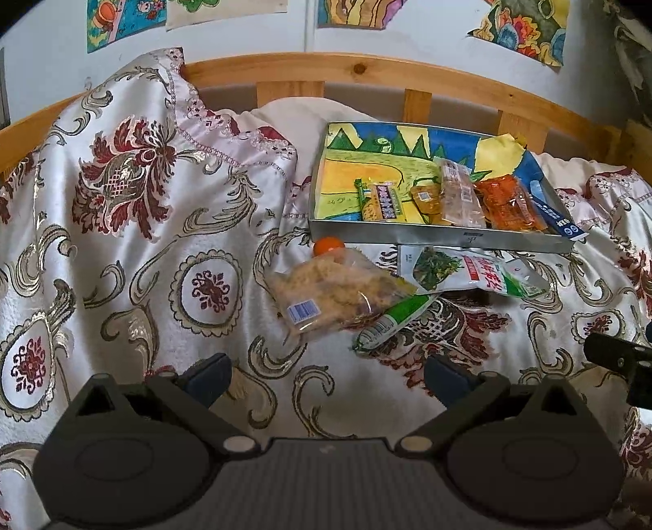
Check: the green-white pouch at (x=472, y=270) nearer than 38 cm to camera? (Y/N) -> Y
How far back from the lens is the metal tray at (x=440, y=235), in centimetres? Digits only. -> 31.0
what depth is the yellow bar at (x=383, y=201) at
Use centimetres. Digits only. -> 35.4
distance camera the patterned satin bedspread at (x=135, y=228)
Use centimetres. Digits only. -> 23.6
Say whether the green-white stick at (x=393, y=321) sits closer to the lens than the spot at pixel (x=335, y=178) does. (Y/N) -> Y
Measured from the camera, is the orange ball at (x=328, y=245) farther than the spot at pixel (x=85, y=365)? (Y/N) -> Y
